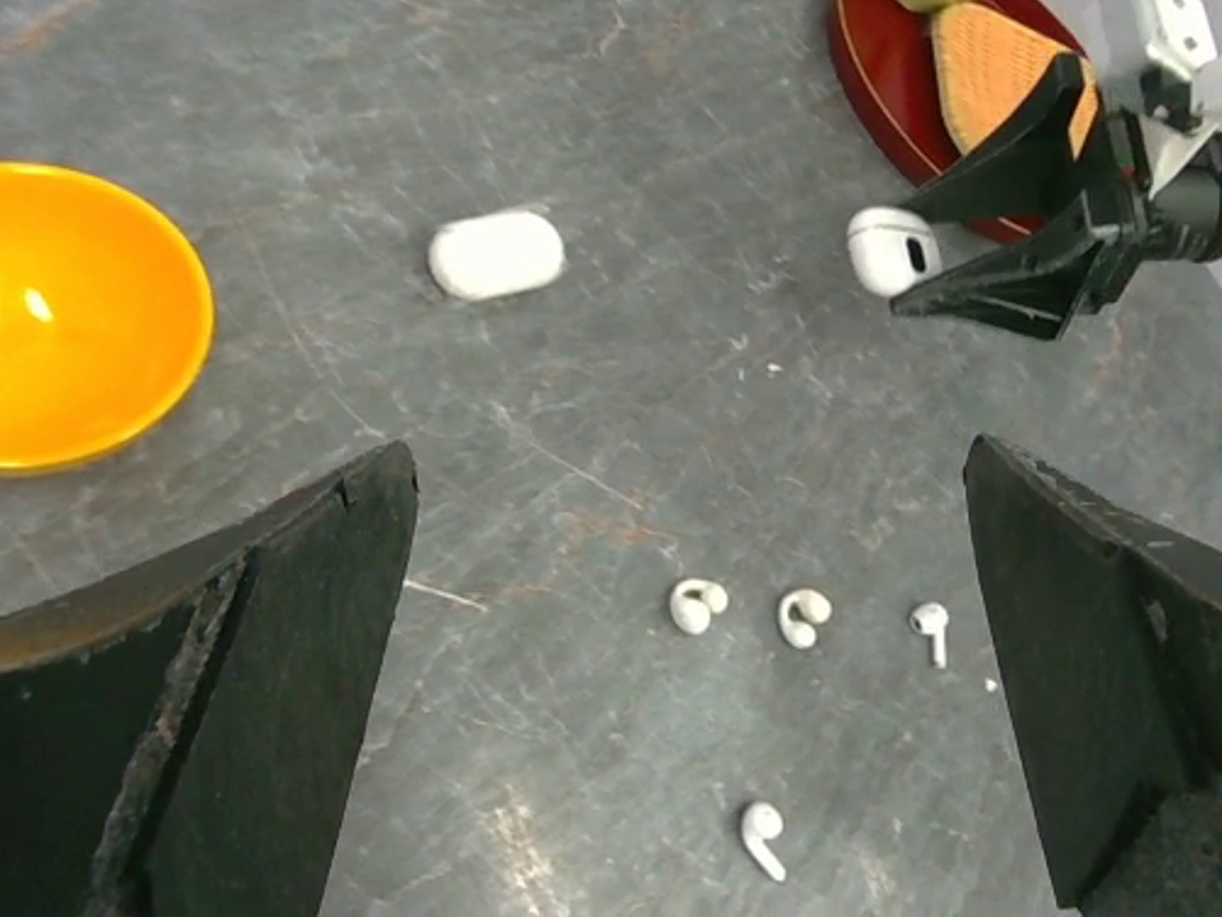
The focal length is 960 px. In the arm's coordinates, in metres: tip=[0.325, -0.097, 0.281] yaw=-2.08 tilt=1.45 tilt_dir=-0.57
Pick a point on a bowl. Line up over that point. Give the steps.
Bowl: at (59, 301)
Going straight down, the gripper lands at: (378, 728)
Gap right in the picture ≈ -0.142 m
Gap up in the picture ≈ 0.131 m
Picture right, in the arm's axes = (cos(yaw), sin(yaw)) = (cos(-2.08), sin(-2.08)) = (-0.487, -0.873)
Picture up, in the arm's axes = (-sin(yaw), cos(yaw)) = (0.873, -0.487)
Move = gap right × picture right + gap up × picture up = -0.142 × (-0.487, -0.873) + 0.131 × (0.873, -0.487) = (0.184, 0.060) m
New position = tip + move = (0.325, -0.097) + (0.184, 0.060) = (0.509, -0.037) m
Distance to move = √(0.184² + 0.060²) = 0.194 m
Lined up to begin with (within 0.02 m)? 0.194 ≥ 0.02, so no
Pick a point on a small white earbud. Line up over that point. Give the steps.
Small white earbud: at (801, 610)
Going straight down, the gripper lands at: (378, 728)
Gap right in the picture ≈ 0.189 m
Gap up in the picture ≈ 0.067 m
Picture right, in the arm's axes = (cos(yaw), sin(yaw)) = (cos(-2.08), sin(-2.08)) = (-0.487, -0.873)
Picture up, in the arm's axes = (-sin(yaw), cos(yaw)) = (0.873, -0.487)
Move = gap right × picture right + gap up × picture up = 0.189 × (-0.487, -0.873) + 0.067 × (0.873, -0.487) = (-0.034, -0.198) m
New position = tip + move = (0.325, -0.097) + (-0.034, -0.198) = (0.291, -0.295) m
Distance to move = √((-0.034)² + (-0.198)²) = 0.201 m
Lined up to begin with (within 0.02 m)? 0.201 ≥ 0.02, so no
